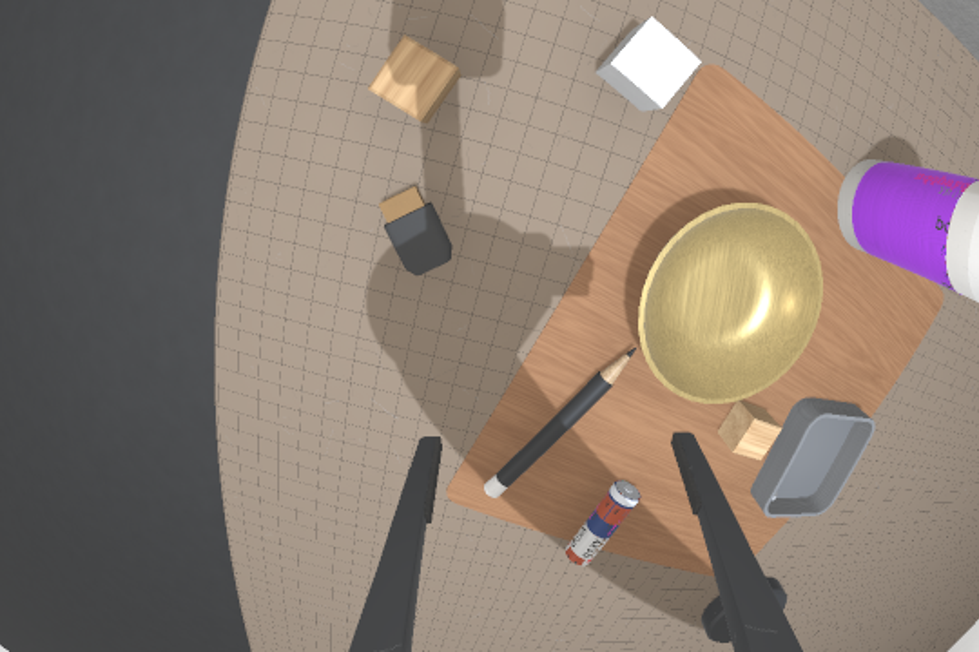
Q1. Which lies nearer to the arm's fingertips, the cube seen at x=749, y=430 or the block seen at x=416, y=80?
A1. The block, it's closer.

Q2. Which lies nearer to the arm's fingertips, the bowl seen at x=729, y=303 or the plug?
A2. The plug, it's closer.

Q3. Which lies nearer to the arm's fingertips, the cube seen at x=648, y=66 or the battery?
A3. The cube, it's closer.

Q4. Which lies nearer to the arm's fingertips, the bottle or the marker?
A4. The marker, it's closer.

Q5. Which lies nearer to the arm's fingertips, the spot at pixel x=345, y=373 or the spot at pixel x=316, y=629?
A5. The spot at pixel x=345, y=373, it's closer.

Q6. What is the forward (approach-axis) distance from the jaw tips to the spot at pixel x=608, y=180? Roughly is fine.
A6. 16 cm more.

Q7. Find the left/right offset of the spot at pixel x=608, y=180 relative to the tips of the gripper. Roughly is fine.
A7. Should be 4 cm right.

